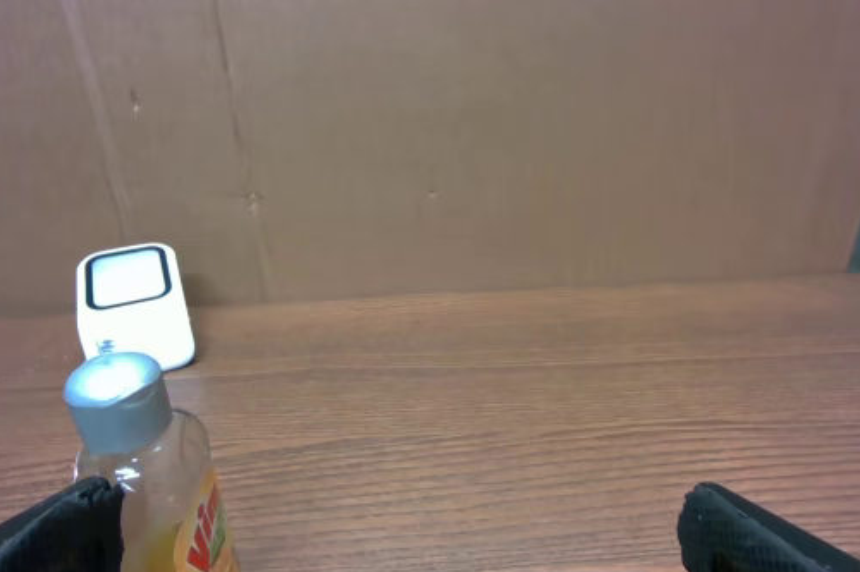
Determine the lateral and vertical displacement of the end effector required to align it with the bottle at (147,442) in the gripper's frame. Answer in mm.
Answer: 92 mm left; 50 mm down
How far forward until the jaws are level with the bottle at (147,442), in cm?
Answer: ~8.0 cm
